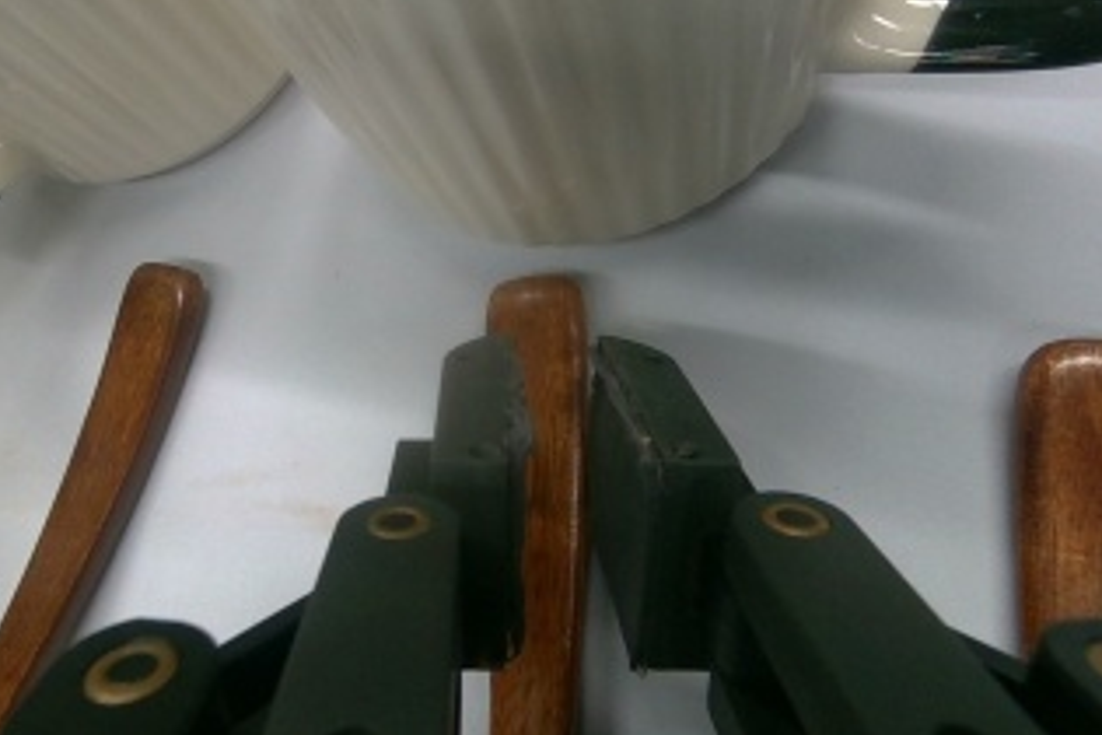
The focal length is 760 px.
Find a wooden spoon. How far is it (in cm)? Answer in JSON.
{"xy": [159, 316], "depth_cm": 13.7}
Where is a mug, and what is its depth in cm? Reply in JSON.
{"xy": [561, 71], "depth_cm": 7.8}
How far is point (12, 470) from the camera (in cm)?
14.6
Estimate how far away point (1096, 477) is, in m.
0.090
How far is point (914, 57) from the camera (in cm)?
9.6
